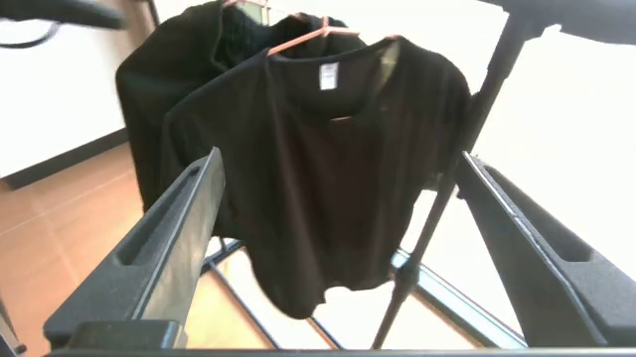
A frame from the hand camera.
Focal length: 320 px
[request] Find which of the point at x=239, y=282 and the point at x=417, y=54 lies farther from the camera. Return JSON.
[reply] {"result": "point at x=239, y=282"}
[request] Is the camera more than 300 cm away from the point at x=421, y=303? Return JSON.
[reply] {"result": false}
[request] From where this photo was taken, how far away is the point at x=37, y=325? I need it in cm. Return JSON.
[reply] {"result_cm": 121}
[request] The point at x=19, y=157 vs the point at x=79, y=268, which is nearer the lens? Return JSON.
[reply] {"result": "point at x=79, y=268"}
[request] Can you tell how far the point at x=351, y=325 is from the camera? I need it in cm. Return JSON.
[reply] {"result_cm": 121}
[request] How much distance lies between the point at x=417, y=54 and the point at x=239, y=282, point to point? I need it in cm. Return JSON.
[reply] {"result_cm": 124}
